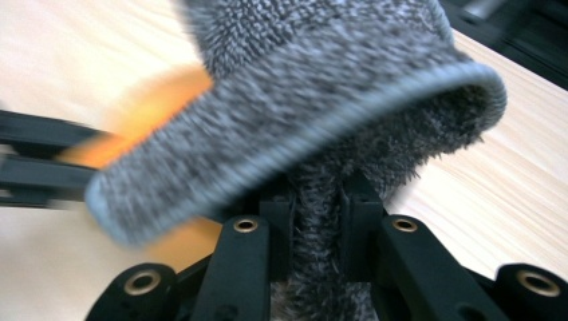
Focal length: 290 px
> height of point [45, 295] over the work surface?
0.0 cm.
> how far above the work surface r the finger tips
12.2 cm.
